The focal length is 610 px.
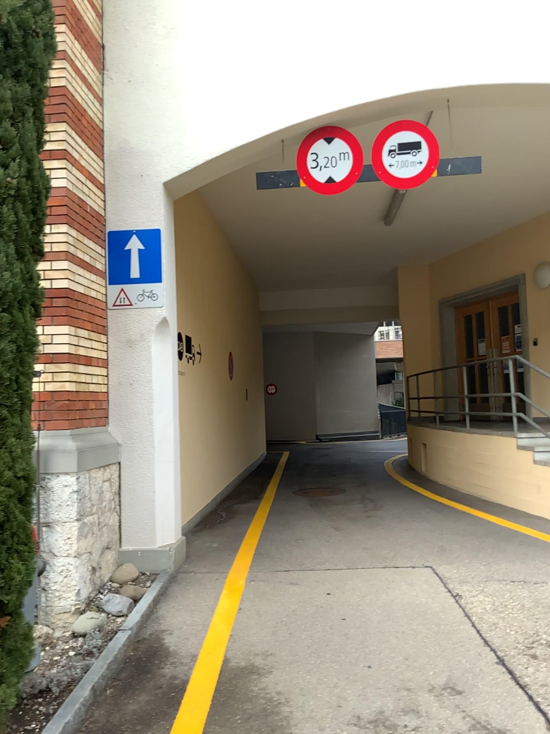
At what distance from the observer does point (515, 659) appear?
3.38m

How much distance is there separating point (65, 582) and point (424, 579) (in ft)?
8.69

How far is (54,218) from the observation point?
4.52 m

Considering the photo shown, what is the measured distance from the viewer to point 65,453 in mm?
4359

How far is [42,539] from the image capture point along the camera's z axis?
425 centimetres

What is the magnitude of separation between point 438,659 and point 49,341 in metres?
3.34

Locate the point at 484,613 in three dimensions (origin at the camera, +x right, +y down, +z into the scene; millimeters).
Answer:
(1384, 1673, 3996)

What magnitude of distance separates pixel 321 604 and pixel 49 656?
5.86 ft

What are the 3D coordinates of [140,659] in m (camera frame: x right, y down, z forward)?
(-0.79, 1.77, 3.58)

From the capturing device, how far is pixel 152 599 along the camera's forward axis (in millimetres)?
4430

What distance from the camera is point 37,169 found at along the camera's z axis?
2762mm

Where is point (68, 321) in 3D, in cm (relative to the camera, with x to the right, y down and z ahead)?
(-155, -29, 459)

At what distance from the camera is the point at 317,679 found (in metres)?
3.25

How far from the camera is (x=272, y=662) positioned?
11.4 ft

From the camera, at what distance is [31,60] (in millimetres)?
2742
